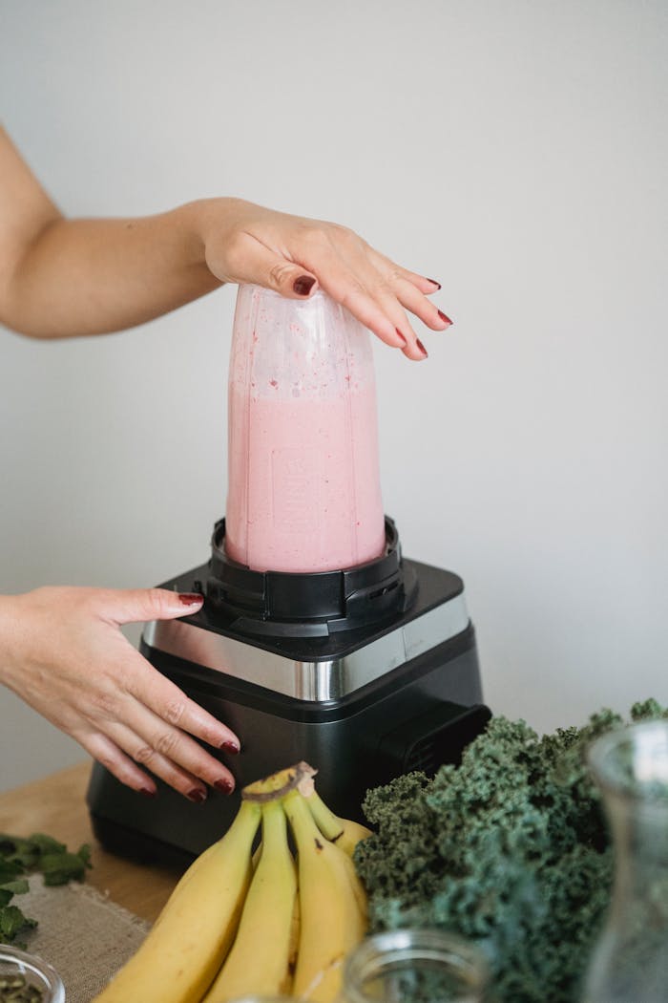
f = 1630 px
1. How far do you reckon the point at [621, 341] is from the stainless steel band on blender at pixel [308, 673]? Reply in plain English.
roughly 44.6 cm
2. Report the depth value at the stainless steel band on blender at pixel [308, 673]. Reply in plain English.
Its depth is about 96.0 cm.
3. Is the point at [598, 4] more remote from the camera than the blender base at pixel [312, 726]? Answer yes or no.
Yes.
